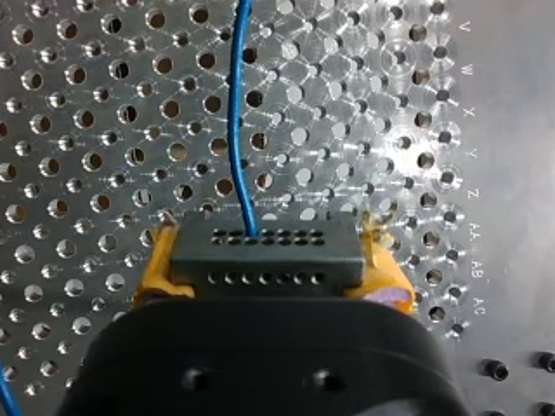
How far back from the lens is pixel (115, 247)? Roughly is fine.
10 in
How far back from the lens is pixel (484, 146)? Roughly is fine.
10 in
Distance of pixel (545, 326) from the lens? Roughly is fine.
11 in
